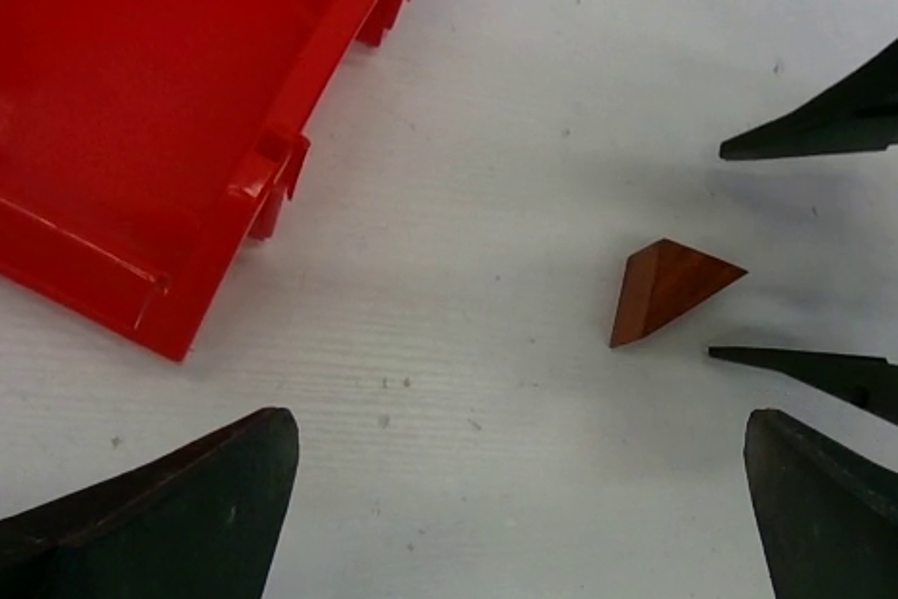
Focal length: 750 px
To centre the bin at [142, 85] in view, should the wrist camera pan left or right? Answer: Left.
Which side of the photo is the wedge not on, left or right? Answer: Left.
